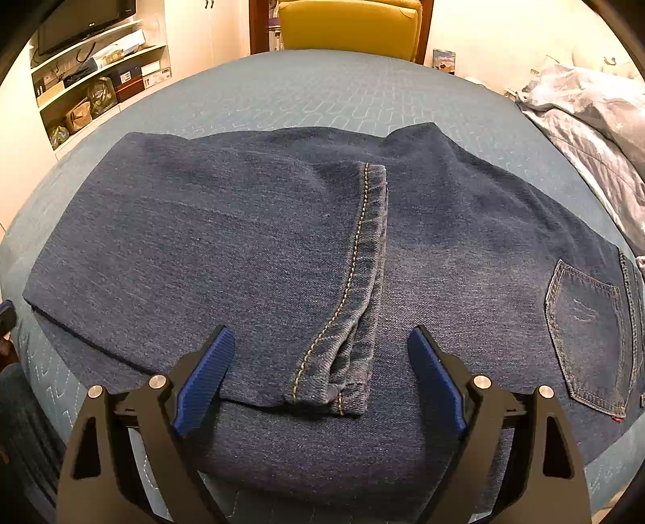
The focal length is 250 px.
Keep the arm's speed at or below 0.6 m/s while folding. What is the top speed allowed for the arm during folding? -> 0.6 m/s
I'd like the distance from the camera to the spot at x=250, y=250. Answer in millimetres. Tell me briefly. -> Roughly 126 millimetres.
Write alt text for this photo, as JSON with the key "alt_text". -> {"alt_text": "Two dark gripper fingers with blue pads reach toward a partly folded pair of trousers on a bed, with shelves and a yellow chair behind."}
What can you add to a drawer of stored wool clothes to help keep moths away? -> Cedar blocks or lavender sachets
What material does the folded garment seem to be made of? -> It seems to be made of denim.
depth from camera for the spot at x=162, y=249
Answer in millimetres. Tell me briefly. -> Close to 121 millimetres.
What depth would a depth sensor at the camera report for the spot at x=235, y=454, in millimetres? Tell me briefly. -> I'd estimate 69 millimetres.
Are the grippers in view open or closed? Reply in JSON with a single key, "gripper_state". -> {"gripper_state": "open"}
